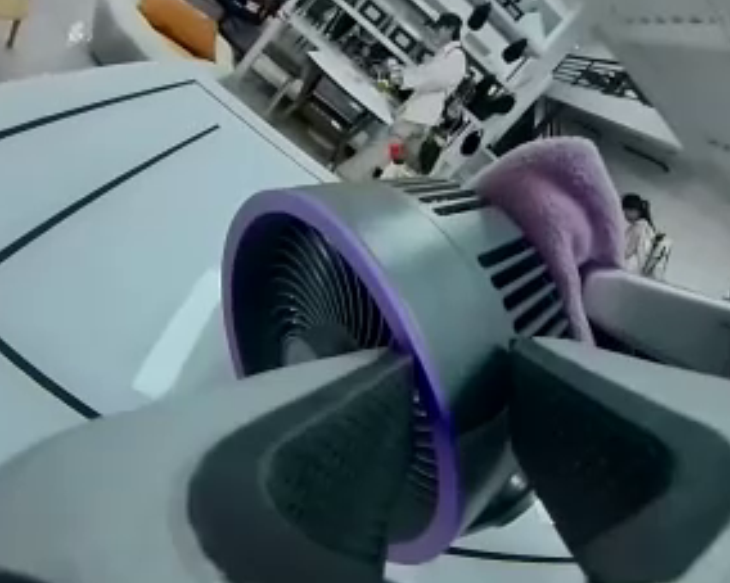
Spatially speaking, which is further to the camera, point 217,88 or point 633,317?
point 217,88

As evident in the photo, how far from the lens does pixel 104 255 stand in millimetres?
260

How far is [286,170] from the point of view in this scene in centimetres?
51.2

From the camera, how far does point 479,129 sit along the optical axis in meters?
3.028

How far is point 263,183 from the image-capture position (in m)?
0.456

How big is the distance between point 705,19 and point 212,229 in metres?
3.577

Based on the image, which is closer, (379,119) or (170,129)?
(170,129)

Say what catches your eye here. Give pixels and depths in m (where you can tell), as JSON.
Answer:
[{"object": "cloth", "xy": [561, 217], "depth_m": 0.133}, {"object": "fan", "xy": [338, 324]}]

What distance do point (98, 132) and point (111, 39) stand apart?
1.938 meters

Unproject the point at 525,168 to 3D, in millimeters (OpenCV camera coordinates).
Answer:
(61, -45, 134)

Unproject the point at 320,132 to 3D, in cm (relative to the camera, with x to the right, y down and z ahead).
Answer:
(-41.9, -130.0, 311.3)

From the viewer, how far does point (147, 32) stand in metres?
1.657

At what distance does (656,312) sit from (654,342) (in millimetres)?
13

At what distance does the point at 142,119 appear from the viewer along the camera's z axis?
14.21 inches

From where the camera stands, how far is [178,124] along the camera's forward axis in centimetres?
40.2

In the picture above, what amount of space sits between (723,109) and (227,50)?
4.527 metres

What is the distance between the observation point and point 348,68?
2.509 metres

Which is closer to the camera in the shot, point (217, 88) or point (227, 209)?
point (227, 209)
